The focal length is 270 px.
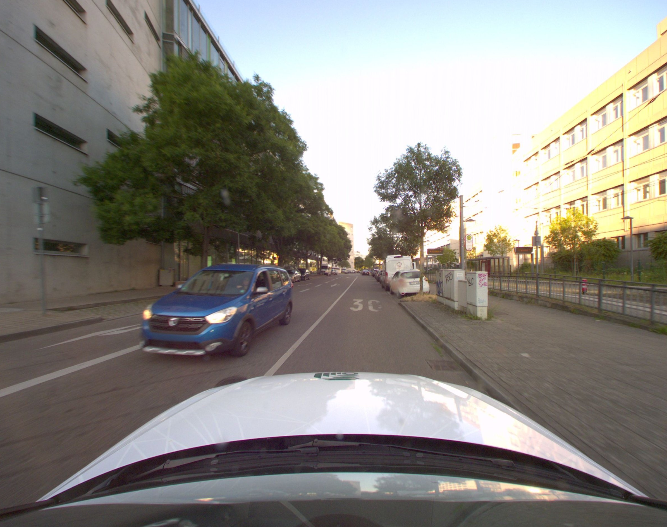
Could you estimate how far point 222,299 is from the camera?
4.91m

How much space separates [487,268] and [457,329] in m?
36.8

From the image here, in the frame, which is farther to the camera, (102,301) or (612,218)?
(612,218)

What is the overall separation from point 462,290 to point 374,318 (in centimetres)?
312

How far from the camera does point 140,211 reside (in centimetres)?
977

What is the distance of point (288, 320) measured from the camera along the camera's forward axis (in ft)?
25.2

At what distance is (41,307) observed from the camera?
28.5 ft

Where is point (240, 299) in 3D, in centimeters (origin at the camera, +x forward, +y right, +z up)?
(495, -171, -66)

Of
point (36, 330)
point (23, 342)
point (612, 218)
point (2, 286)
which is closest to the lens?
point (23, 342)

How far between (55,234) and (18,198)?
1.59m

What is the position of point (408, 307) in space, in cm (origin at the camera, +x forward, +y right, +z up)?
(1076, 297, -173)

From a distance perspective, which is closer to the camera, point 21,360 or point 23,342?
point 21,360

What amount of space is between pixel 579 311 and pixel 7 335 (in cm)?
1474

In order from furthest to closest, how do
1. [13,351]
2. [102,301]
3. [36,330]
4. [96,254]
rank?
1. [96,254]
2. [102,301]
3. [36,330]
4. [13,351]

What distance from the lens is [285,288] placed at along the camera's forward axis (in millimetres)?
7366

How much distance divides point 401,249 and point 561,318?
53.3 feet

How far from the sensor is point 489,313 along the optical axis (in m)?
7.96

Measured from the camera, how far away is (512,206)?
45.5 meters

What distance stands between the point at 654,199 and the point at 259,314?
123ft

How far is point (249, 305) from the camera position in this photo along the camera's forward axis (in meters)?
5.22

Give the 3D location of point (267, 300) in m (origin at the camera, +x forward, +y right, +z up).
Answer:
(5.90, -1.43, -0.80)

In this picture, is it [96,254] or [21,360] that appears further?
[96,254]

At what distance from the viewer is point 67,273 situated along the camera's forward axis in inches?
415
